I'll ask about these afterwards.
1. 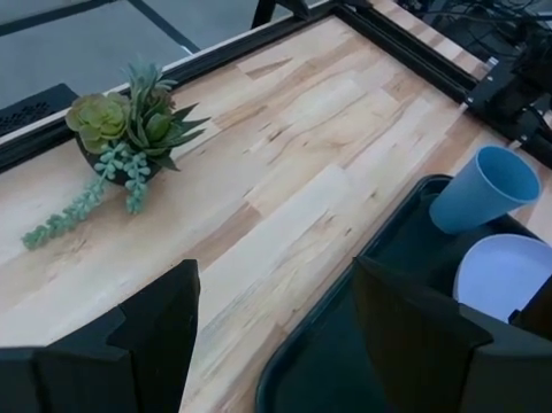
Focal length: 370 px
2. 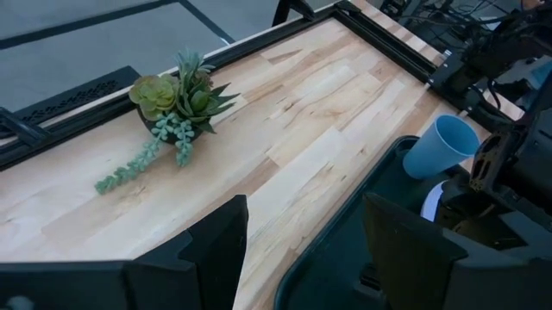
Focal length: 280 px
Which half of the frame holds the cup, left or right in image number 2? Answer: right
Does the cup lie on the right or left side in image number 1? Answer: right
